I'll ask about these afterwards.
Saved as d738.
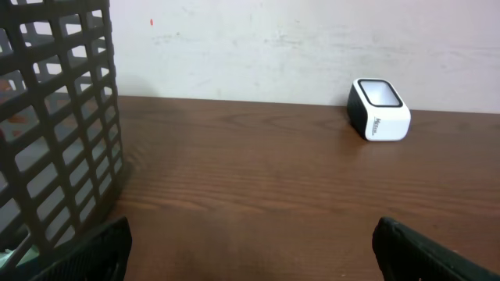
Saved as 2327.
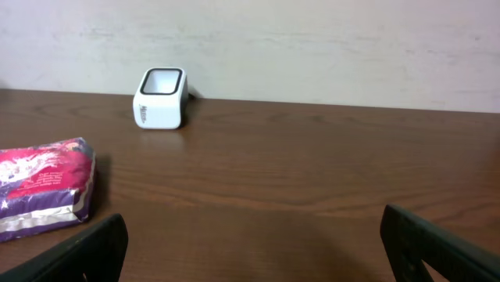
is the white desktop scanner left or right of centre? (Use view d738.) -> Right.
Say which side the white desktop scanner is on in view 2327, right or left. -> Left.
